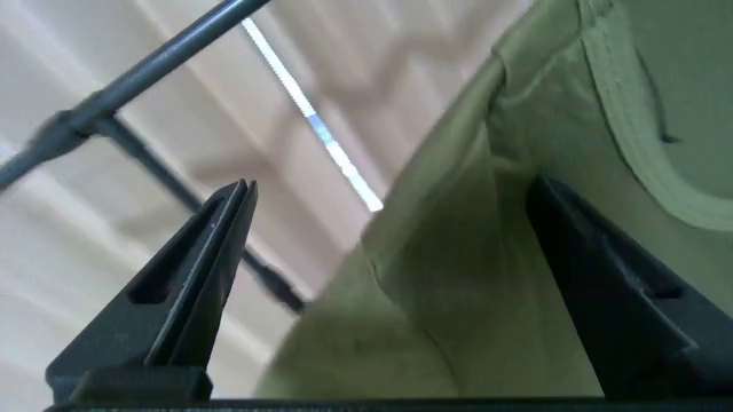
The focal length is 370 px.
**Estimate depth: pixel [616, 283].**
11.0cm

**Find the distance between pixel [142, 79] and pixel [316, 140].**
32.4cm

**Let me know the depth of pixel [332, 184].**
69.8cm

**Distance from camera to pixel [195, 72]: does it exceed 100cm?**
No

